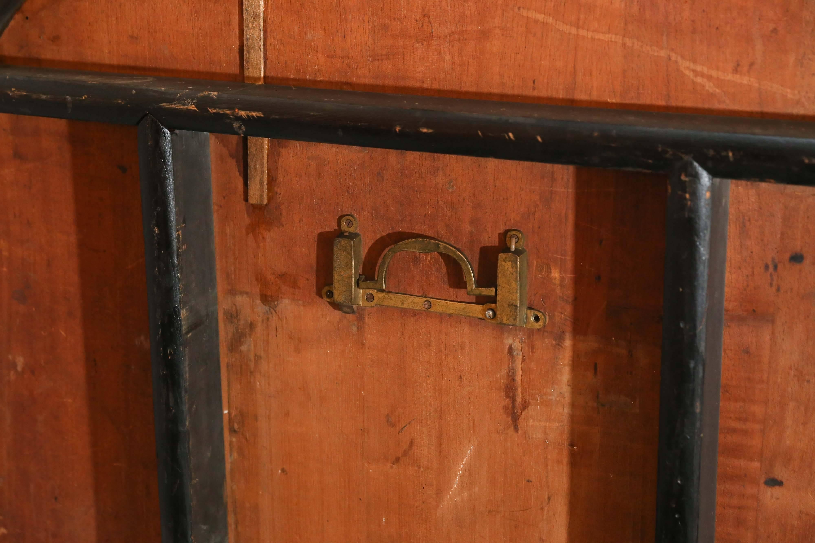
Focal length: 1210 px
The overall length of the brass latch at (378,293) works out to 4.3 in.
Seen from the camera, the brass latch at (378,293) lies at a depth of 25.0 in.
